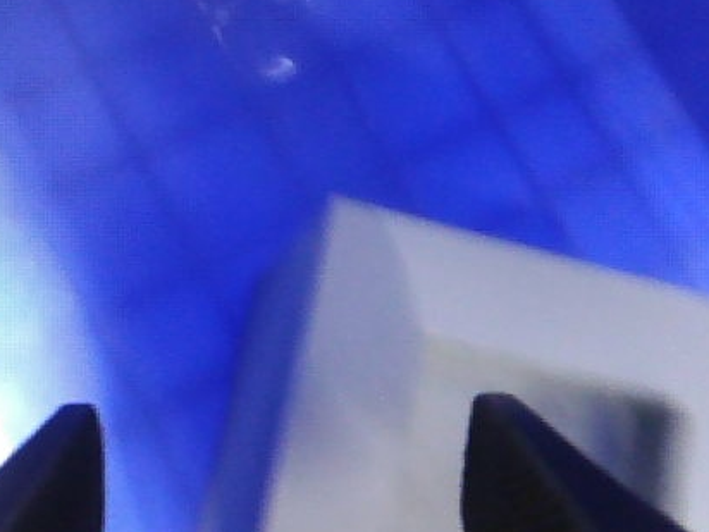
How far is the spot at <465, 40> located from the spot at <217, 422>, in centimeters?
14.0 centimeters
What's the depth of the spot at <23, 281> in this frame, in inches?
8.7 inches
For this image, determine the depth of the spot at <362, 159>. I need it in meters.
0.250 meters
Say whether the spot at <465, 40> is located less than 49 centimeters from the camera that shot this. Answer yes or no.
yes
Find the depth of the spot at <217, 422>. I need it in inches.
8.8 inches
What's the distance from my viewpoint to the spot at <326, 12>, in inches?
10.3 inches
